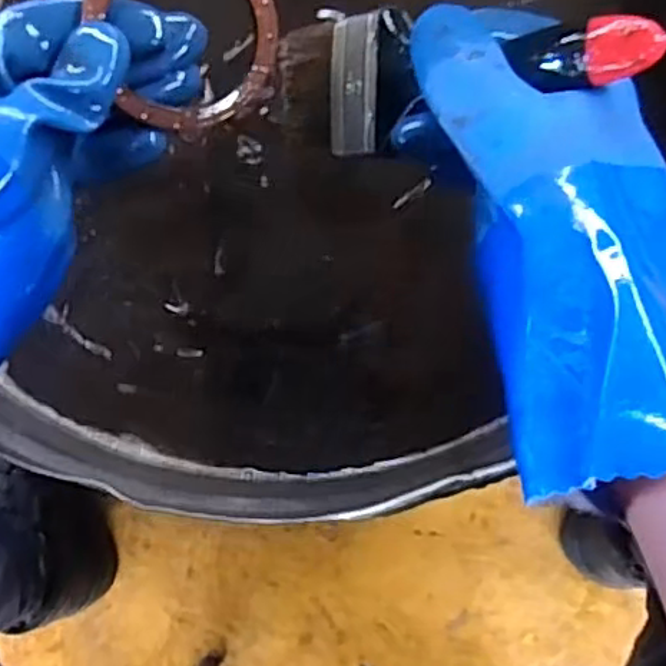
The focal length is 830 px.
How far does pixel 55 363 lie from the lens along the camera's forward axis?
47.9 cm

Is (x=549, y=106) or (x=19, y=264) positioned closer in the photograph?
(x=549, y=106)

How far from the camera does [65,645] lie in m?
0.802

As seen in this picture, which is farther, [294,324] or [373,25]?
[294,324]

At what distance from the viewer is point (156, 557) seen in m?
0.788

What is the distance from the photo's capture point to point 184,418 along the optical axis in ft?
1.601

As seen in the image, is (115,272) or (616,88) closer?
(616,88)

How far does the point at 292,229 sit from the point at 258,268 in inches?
1.21

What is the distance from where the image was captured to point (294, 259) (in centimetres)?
48.8

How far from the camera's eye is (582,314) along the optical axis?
0.928 ft

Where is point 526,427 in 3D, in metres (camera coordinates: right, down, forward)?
(0.066, 0.032, 0.286)

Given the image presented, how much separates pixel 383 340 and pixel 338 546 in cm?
35.7

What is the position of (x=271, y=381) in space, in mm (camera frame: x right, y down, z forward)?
(-36, 28, 491)

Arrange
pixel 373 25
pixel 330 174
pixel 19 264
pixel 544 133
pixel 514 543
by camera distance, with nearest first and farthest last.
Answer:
pixel 544 133, pixel 19 264, pixel 373 25, pixel 330 174, pixel 514 543

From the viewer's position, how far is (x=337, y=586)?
0.787 m

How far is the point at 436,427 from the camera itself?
47.8cm

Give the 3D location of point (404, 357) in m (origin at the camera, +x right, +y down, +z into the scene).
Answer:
(0.042, 0.014, 0.484)

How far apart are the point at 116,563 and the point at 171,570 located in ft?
0.169

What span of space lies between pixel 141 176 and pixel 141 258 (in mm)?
48

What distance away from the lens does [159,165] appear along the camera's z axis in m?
0.484

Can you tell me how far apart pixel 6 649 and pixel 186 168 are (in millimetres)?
532

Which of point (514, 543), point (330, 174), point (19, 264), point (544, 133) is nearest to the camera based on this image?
point (544, 133)

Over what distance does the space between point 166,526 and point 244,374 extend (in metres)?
0.349
